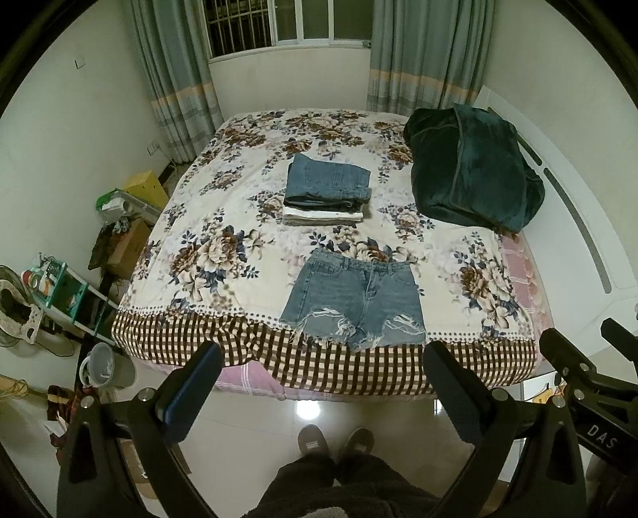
Question: Camera-to-dark green folded blanket at pixel x=471, y=167 range? Tell me briefly.
Answer: Roughly 84.3 centimetres.

Question: Please report the distance between the lens and the point at x=463, y=205. Tell me briefly.
Answer: 87.7 centimetres.

Question: How much distance separates the camera from the floral cover at pixel x=223, y=223? Tell me briefly.
Answer: Close to 96.3 centimetres.

Question: Is the point at x=447, y=428 nearer to the camera than the point at x=482, y=340, or the other way round? Answer in a sentence.
Answer: It looks like the point at x=482, y=340 is nearer.

